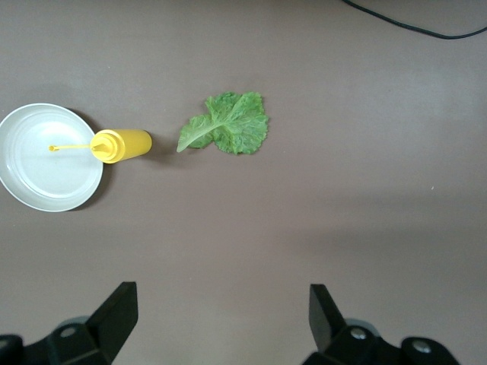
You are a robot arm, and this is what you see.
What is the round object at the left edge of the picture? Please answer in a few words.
A white plate

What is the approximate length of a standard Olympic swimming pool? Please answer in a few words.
About 50 metres

Estimate how much forward motion is left before the fingertips come level with the yellow squeeze bottle at pixel [122, 144]. (Unit: mm) Tell me briefly.
267 mm.

Compared with the jaws, is the yellow squeeze bottle at pixel [122, 144] on the left or the right? Tell me briefly.
Going by the photo, left.

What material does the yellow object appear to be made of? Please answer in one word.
Plastic

How far is the green lettuce leaf at pixel [227, 124] from the end of the gripper fingers in mm? Tell me briefly.
About 393 mm straight-line.

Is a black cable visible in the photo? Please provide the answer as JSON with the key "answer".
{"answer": "yes"}

